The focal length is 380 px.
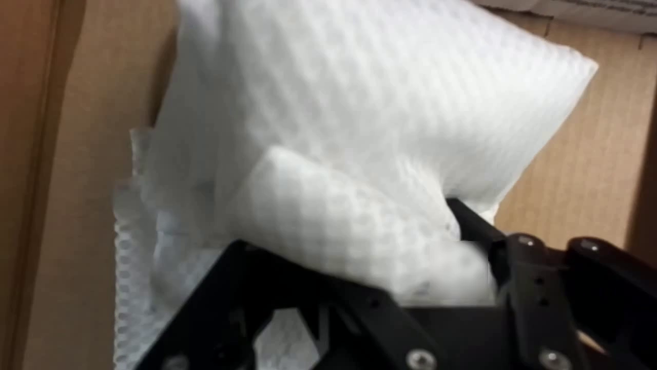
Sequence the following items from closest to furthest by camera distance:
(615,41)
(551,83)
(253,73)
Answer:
(253,73) < (551,83) < (615,41)

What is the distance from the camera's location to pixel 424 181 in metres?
0.12

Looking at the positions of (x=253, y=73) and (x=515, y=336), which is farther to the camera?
(x=253, y=73)

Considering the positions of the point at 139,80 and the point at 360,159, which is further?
the point at 139,80

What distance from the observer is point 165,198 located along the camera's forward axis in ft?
0.50

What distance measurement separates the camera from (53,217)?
0.18 metres

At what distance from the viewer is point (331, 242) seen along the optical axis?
94 millimetres

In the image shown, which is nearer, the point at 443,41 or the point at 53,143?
the point at 443,41

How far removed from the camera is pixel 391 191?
11.1cm

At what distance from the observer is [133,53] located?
182 mm

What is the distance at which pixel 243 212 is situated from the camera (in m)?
0.10

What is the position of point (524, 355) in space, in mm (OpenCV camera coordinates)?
(37, 32, 72)

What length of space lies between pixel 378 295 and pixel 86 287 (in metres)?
0.16

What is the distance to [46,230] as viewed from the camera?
0.605 feet

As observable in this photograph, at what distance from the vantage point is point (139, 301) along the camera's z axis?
0.543 ft

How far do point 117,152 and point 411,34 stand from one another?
14.9cm

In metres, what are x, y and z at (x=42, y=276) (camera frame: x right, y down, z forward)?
(-0.141, 0.045, 0.185)

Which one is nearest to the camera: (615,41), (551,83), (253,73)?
(253,73)

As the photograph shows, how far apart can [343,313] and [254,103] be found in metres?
0.06

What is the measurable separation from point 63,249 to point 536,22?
25.4 cm

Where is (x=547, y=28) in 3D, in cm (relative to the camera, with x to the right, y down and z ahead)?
(10.3, -7.5, 18.0)

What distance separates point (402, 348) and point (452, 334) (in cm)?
2.0
